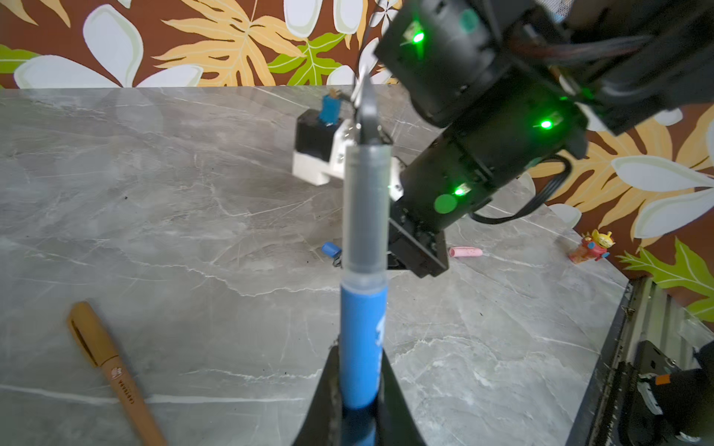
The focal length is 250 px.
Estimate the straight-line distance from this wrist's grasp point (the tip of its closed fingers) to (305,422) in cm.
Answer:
3.3

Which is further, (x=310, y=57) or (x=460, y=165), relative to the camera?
(x=310, y=57)

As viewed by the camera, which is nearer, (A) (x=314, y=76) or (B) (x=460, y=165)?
(B) (x=460, y=165)

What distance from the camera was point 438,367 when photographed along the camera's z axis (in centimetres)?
28.7

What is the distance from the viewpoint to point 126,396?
0.19 metres

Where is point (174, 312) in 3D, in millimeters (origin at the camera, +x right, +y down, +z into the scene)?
(-175, 83, 242)

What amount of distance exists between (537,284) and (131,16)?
0.73m

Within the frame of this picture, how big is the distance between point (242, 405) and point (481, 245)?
39.8 cm

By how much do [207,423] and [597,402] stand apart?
45.4 cm

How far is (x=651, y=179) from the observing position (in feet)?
1.60

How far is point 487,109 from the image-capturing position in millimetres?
154

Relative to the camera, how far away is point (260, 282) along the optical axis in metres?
0.28

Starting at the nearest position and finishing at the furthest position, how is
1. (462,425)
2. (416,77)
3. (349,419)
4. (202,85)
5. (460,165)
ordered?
(349,419)
(416,77)
(460,165)
(462,425)
(202,85)

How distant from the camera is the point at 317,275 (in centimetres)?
31.0

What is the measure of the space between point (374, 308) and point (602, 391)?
0.47 meters

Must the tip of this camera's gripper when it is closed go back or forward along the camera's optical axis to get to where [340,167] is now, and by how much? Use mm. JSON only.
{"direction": "forward", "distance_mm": 98}

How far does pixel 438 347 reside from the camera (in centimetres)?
30.2

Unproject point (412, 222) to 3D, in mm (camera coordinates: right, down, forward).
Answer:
(43, 1, 189)

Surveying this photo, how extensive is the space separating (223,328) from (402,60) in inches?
10.36

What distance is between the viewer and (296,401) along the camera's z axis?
0.754ft

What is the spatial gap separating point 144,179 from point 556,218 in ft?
2.51

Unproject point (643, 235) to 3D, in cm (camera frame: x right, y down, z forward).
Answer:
(59.9, 2.9, 52.1)

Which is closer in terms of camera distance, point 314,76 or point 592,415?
point 592,415

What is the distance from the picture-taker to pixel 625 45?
0.11 m

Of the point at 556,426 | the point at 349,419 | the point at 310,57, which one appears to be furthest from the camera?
the point at 310,57

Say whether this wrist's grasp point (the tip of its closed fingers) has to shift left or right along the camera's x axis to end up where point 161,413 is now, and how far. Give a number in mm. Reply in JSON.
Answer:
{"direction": "left", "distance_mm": 154}

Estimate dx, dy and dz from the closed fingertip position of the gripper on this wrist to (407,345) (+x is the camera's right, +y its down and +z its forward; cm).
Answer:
(6.1, 8.6, 19.8)
